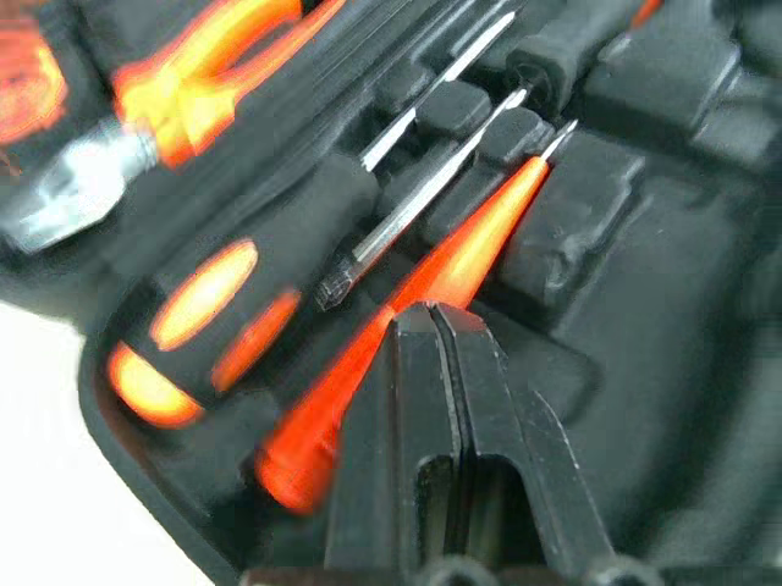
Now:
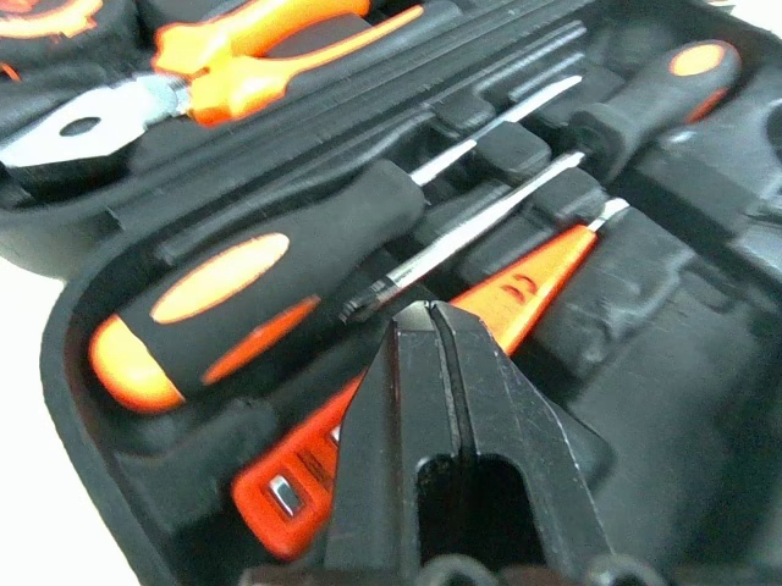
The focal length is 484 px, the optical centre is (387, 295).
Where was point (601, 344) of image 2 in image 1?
[560, 271]
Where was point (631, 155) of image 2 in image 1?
[575, 78]
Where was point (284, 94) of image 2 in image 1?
[234, 116]
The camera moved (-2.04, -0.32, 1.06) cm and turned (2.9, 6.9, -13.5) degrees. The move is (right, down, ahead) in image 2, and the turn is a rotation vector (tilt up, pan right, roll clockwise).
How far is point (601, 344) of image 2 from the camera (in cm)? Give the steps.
Same point in image 1: (560, 271)
Lens distortion: small
Without the rotation = (560, 271) rotated by (-2.9, -6.9, 13.5) degrees = (495, 329)
Disparity in x = 495 − 601 = -106 px
Pixels from centre = 495 − 387 = 108 px
Depth = (focal length × move right − pixels from centre × move ahead) ÷ disparity = (484 × (-2.04) − 108 × 1.06) ÷ (-106) = (-987.36 − 114.48) ÷ (-106) = -1101.84 ÷ (-106) = 10.4 cm
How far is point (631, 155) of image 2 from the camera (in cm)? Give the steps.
Same point in image 1: (575, 78)
Lens distortion: small
Without the rotation = (575, 78) rotated by (-2.9, -6.9, 13.5) degrees = (548, 155)
Disparity in x = 548 − 631 = -83 px
Pixels from centre = 548 − 387 = 161 px
Depth = (focal length × move right − pixels from centre × move ahead) ÷ disparity = (484 × (-2.04) − 161 × 1.06) ÷ (-83) = (-987.36 − 170.66) ÷ (-83) = -1158.02 ÷ (-83) = 14.0 cm
